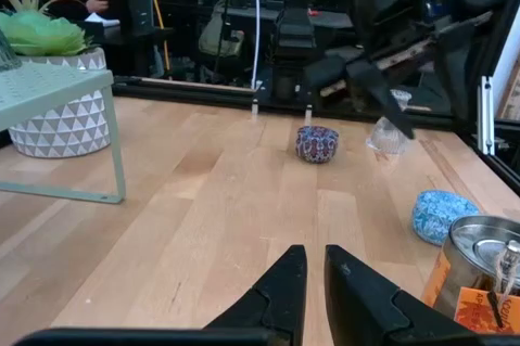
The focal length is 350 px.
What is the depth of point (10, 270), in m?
0.29
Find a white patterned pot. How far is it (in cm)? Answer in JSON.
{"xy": [63, 133], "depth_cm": 45.4}
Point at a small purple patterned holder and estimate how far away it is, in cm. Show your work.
Position in the image: (316, 139)
Edges: (297, 141), (335, 148)
Size in the image = √((335 - 297)² + (148 - 141)²) = 39 px
Real size ≈ 5.7 cm
Distance from the camera = focal length · real size / size in the image = 350 · 5.7 / 39 = 51.2 cm
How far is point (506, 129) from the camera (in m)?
0.71
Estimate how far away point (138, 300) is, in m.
0.28
